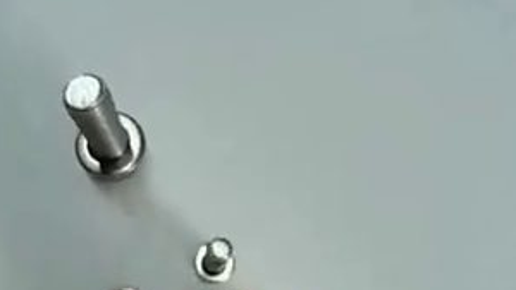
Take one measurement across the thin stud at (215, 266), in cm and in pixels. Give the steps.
Actual span ≈ 2.2 cm
Edges: (215, 239), (215, 282)
Span in the image = 282 - 239 = 43 px
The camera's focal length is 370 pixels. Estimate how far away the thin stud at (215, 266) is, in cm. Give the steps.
Depth = focal length * actual span / span in the image = 370 * 2.2 / 43 = 18.9 cm
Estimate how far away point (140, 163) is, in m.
0.20
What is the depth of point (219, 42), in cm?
23.0
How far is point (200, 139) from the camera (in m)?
0.20
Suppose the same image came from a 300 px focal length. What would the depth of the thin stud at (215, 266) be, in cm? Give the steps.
Depth = focal length * actual span / span in the image = 300 * 2.2 / 43 = 15.3 cm
